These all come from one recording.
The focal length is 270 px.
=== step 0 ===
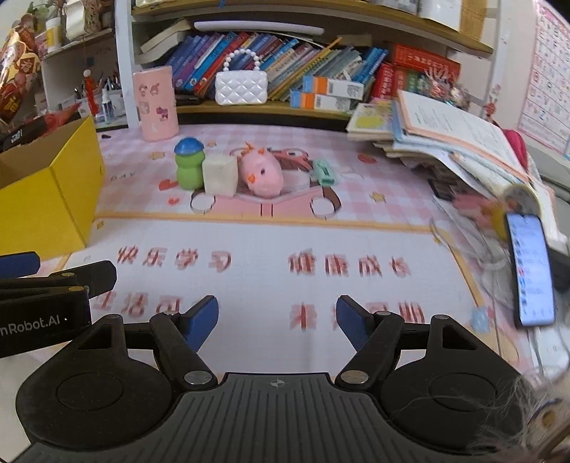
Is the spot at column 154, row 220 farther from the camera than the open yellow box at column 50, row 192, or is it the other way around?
the spot at column 154, row 220
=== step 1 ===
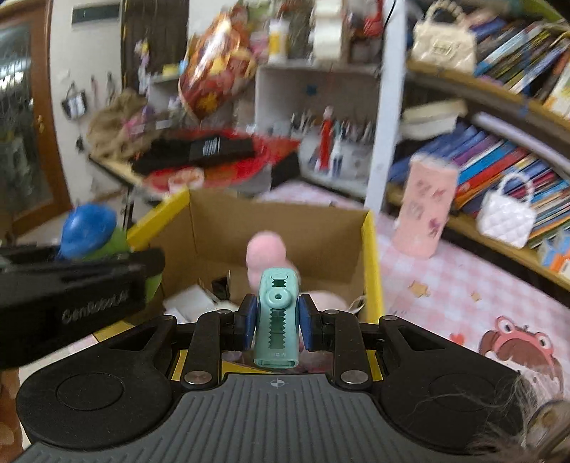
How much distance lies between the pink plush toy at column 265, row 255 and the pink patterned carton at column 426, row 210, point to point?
26.6 cm
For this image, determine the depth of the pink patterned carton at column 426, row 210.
37.0 cm
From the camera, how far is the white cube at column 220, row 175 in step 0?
34.0 cm
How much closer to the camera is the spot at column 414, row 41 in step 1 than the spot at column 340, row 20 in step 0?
16.6 cm
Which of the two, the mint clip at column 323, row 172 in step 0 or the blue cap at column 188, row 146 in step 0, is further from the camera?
the mint clip
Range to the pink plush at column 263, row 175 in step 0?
34.1 cm
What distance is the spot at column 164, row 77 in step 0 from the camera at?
43.7 cm
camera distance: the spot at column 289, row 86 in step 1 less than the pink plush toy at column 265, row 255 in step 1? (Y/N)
N
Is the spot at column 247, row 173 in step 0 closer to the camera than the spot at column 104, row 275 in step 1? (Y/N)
N
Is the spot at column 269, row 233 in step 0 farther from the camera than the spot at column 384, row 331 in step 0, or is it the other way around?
the spot at column 269, row 233 in step 0
